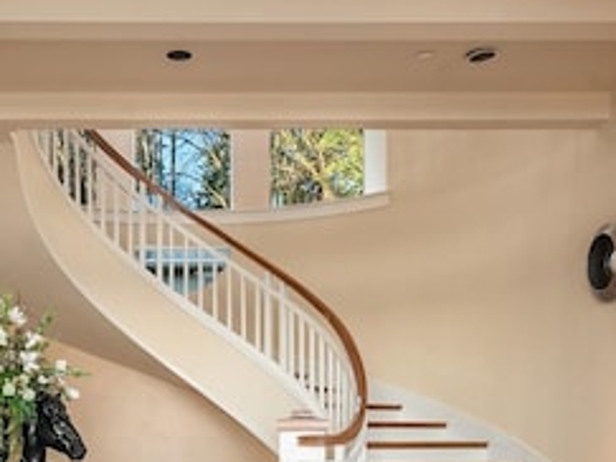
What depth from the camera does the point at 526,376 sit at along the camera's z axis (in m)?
7.51

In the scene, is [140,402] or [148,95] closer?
[148,95]

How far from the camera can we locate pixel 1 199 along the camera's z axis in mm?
7038

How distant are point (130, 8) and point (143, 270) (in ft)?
11.0

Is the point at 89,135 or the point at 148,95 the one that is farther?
the point at 89,135

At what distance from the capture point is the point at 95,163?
784 centimetres

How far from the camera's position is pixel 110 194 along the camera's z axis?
8490 mm

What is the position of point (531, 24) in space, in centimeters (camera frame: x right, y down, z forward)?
(88, -82, 478)

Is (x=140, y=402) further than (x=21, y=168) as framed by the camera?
Yes

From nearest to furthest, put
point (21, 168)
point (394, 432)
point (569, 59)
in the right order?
point (569, 59)
point (21, 168)
point (394, 432)

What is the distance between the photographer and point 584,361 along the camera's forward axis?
6623 millimetres

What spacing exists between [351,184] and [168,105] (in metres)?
6.61

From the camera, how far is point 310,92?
6.02m

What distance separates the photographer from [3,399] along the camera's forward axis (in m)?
5.68

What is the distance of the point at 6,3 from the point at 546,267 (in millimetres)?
3963

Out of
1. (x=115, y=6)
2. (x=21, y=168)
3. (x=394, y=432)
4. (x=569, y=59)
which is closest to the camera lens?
(x=115, y=6)

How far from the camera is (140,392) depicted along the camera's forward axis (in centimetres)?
907

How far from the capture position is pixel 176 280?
362 inches

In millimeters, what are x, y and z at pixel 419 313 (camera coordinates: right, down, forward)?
(832, 630, 8802)

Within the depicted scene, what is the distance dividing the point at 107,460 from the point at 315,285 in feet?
7.21

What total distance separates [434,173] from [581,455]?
9.11 ft

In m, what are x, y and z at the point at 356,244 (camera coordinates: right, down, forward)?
(0.38, 0.12, 9.38)

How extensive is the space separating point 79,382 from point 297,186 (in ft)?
13.2
